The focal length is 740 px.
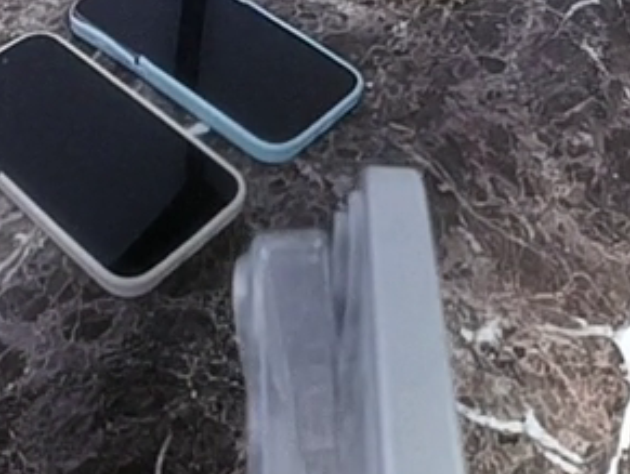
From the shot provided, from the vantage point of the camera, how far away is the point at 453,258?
0.318 m

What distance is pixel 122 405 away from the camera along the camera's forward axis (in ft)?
0.839

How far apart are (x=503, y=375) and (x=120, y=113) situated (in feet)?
0.654

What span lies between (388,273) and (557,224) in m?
0.284

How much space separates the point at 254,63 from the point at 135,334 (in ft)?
0.495

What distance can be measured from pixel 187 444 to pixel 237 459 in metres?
0.018

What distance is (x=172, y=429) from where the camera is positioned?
25.4 cm

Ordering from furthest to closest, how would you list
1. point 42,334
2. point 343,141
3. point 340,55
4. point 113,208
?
point 340,55, point 343,141, point 113,208, point 42,334

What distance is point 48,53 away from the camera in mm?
339

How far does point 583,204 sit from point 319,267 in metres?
0.294

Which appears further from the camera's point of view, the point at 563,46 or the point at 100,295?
the point at 563,46

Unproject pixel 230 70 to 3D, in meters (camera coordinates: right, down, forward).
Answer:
(-0.041, -0.080, 0.350)

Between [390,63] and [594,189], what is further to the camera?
[390,63]

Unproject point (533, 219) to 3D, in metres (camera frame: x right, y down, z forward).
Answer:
(0.102, -0.008, 0.338)

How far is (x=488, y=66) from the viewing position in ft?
1.323

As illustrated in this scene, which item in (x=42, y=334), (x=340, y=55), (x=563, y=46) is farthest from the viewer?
(x=563, y=46)

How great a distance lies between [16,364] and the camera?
258mm

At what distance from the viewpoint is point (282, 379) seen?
0.261 feet

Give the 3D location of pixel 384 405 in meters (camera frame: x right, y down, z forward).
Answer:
(0.006, 0.015, 0.065)

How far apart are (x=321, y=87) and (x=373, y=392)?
0.299m

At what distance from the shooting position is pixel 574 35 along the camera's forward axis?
437 mm

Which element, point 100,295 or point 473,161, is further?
point 473,161

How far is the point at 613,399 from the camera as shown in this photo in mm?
285
